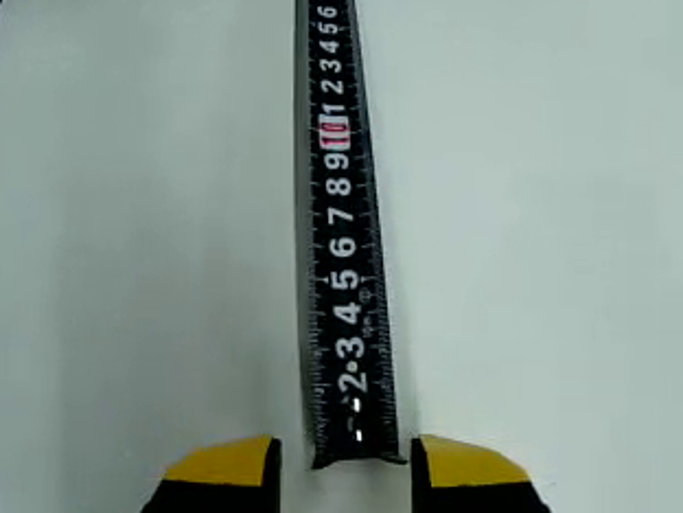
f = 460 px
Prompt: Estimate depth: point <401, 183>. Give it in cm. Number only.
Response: 15.7

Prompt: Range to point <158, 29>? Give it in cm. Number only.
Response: 18.4

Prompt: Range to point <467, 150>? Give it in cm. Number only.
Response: 16.0

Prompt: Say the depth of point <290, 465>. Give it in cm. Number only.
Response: 13.4

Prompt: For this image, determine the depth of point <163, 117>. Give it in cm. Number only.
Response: 17.0

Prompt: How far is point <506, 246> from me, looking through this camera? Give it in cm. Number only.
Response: 15.0

